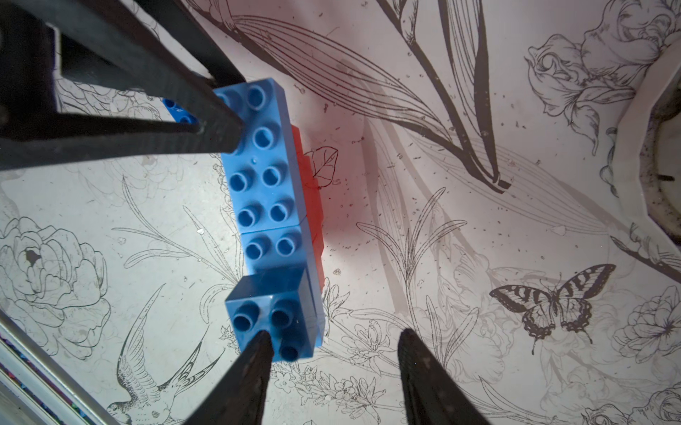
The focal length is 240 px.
> tool tip to the raised blue square near (272, 312), distance please
Answer in cm.
I estimate 2.8 cm.
